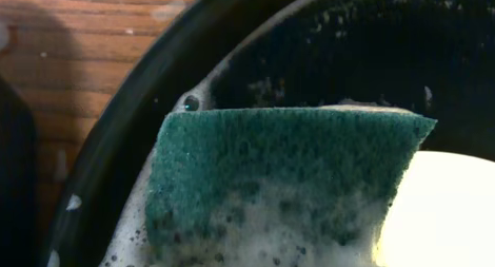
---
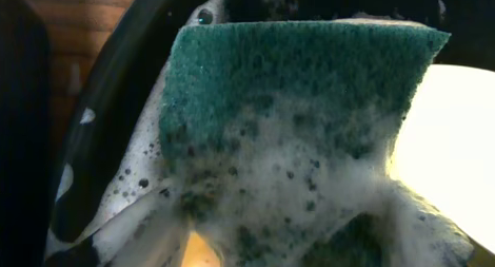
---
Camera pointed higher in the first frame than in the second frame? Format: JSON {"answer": "yes"}
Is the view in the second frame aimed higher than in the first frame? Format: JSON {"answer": "no"}
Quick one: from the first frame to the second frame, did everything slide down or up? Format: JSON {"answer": "up"}
